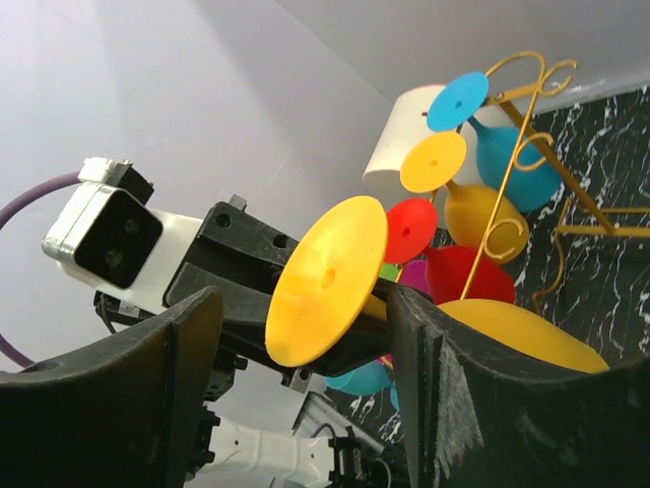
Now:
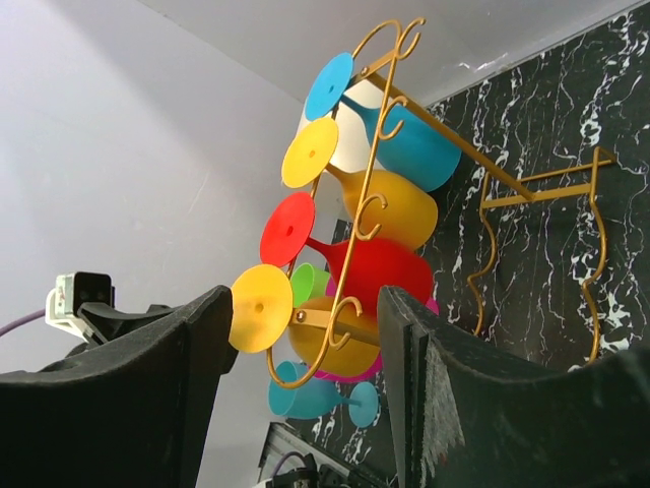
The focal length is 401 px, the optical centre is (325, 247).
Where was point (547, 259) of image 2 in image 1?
[615, 291]
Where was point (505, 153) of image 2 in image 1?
[587, 180]
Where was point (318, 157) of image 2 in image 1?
[441, 168]
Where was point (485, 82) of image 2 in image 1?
[577, 106]
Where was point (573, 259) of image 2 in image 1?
[642, 296]
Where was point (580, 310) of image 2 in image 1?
[641, 345]
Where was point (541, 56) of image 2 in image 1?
[643, 90]
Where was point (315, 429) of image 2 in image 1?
[353, 405]
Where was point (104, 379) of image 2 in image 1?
on the gripper
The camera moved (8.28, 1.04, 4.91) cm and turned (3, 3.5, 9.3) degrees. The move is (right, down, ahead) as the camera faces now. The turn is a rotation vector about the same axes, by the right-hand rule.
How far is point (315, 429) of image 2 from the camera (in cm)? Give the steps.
Same point in image 1: (353, 405)
Lens distortion: small
With the camera's turn undone = (353, 405) rotated by (-3, -3.5, -9.3) degrees = (356, 424)
Shift in x = 356 − 315 = 41 px
Pixels from centre = 356 − 325 = 31 px
Depth = (focal length × move right − pixels from centre × move ahead) / shift = (401 × 8.28 − 31 × 4.91) / 41 = (3320.28 − 152.21) / 41 = 3168.07 / 41 = 77.3 cm
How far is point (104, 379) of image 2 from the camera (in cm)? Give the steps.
Same point in image 1: it moves with the camera, so can't triangulate
Depth ≈ 6.0 cm
